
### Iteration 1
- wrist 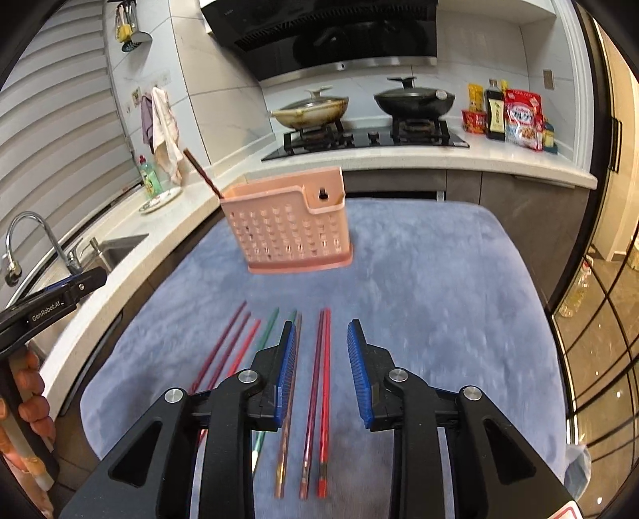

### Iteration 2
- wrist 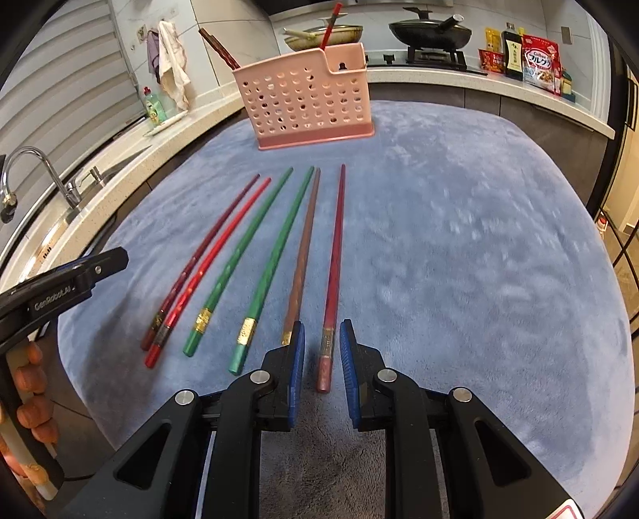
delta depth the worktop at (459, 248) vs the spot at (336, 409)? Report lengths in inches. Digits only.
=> 1.9
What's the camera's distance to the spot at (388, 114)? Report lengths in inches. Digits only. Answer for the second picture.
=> 15.0
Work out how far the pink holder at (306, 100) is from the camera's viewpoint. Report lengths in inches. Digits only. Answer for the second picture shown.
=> 11.2
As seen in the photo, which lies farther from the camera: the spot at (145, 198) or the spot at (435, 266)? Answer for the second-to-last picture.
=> spot at (145, 198)
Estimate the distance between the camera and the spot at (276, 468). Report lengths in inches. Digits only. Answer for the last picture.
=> 4.0
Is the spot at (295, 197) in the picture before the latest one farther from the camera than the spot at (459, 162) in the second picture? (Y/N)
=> Y
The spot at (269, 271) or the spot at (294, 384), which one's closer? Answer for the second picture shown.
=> spot at (294, 384)
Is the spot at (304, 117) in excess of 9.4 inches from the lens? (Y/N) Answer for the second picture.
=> Y
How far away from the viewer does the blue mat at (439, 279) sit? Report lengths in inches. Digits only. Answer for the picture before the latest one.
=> 13.2
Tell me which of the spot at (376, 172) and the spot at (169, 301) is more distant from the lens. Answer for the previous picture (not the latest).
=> spot at (376, 172)
